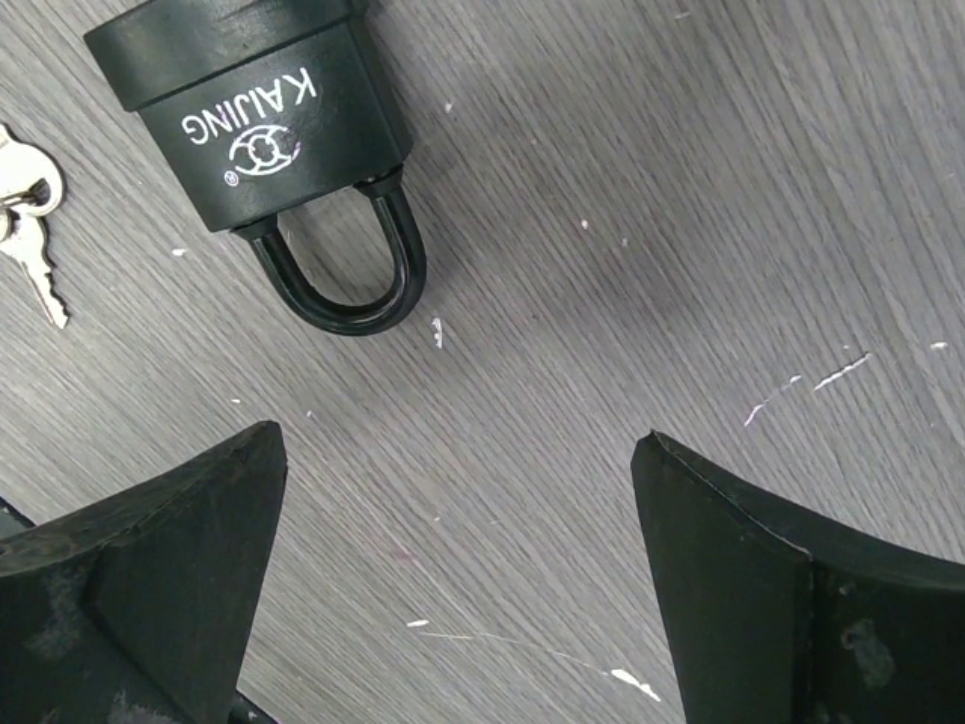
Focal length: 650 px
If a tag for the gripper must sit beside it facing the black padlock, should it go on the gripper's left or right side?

left

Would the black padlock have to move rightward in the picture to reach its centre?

yes

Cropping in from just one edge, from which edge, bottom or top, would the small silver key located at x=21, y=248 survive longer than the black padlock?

top

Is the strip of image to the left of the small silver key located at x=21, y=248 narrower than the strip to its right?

yes

